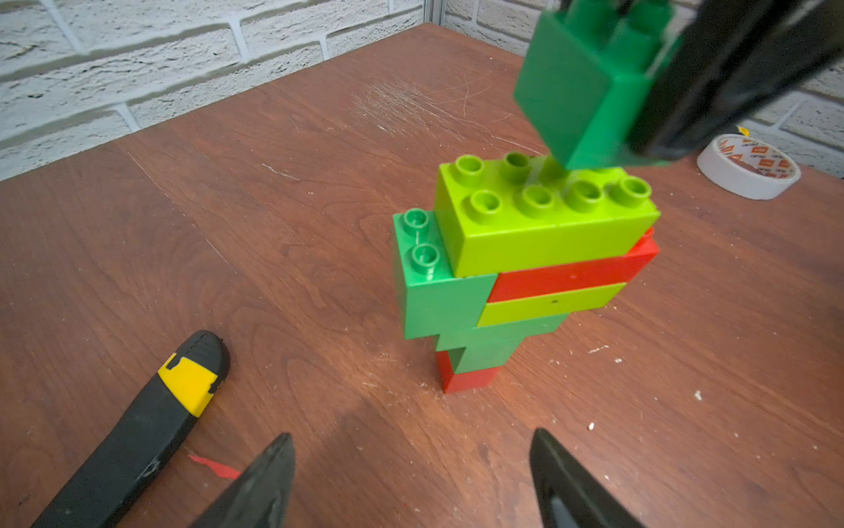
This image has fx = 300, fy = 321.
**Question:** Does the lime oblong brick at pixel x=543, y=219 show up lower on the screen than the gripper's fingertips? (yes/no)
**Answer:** no

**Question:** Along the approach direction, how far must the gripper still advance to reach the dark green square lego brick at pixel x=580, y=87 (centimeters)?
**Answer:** 1.1 centimeters

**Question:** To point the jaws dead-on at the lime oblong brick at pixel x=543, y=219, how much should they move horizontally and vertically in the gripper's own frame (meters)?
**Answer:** right by 0.034 meters / up by 0.064 meters

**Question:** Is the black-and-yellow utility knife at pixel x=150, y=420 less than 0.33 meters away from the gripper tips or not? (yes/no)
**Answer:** yes

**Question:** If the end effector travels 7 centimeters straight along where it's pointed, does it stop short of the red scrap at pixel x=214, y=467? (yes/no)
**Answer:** no

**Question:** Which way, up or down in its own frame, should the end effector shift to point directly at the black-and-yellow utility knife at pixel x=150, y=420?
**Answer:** down

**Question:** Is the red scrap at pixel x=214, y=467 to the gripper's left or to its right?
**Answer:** left

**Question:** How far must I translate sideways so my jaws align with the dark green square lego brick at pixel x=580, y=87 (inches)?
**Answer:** right by 1.4 inches

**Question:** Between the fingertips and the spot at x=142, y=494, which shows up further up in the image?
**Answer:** the fingertips

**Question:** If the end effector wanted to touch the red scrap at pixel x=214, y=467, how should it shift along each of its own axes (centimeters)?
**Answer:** left by 12.1 centimeters / down by 8.9 centimeters / forward by 4.6 centimeters

